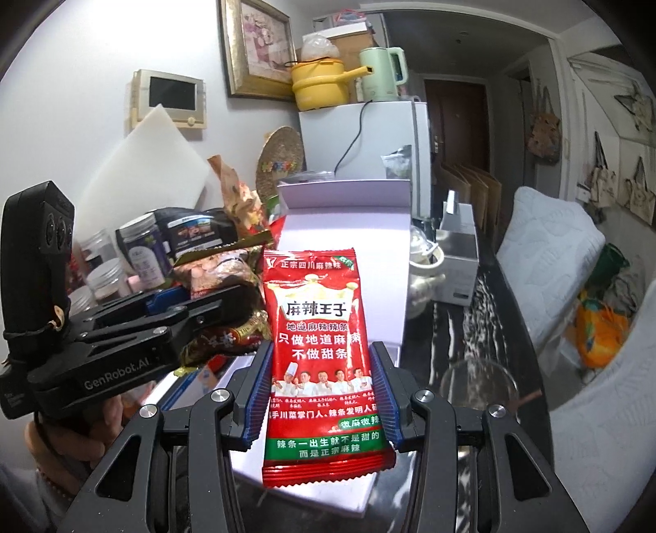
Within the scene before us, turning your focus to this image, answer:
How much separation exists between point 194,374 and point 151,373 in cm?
26.4

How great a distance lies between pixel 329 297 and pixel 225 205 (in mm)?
353

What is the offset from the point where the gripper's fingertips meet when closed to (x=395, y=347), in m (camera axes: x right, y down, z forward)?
(0.097, 0.054, 0.193)

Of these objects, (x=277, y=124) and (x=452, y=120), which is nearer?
(x=277, y=124)

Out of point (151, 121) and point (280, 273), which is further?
point (151, 121)

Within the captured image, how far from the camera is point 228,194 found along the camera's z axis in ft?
1.246

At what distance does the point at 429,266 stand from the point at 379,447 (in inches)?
12.61

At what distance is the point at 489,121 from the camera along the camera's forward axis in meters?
2.366

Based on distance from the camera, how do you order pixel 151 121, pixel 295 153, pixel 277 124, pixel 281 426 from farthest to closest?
pixel 277 124 → pixel 295 153 → pixel 151 121 → pixel 281 426

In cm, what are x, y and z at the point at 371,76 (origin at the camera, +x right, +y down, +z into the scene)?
(18.4, -76.5, 71.0)

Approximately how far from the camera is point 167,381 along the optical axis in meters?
0.265

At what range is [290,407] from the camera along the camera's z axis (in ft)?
0.311

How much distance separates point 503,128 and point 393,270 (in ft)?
11.172

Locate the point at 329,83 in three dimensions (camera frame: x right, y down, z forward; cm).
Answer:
(2.4, -73.0, 73.4)

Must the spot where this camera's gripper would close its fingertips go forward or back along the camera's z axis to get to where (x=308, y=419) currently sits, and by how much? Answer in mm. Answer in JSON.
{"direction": "back", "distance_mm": 38}

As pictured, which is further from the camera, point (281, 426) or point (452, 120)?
point (452, 120)

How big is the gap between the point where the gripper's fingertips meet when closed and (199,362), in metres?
0.089

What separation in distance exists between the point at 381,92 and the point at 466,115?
300.6 cm

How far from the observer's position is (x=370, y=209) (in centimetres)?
40.5

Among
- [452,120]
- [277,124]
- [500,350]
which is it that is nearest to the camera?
[500,350]

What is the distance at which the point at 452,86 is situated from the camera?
2.387 meters

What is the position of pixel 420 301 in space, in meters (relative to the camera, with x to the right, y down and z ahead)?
(0.161, 0.036, 0.394)

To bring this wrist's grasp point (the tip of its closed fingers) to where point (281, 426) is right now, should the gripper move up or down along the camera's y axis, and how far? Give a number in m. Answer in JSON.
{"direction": "down", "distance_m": 0.023}

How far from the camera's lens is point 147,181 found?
40.9 centimetres

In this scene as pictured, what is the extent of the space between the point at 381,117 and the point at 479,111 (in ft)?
10.139

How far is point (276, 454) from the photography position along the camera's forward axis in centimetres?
8.1

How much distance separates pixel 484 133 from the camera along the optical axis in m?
2.564
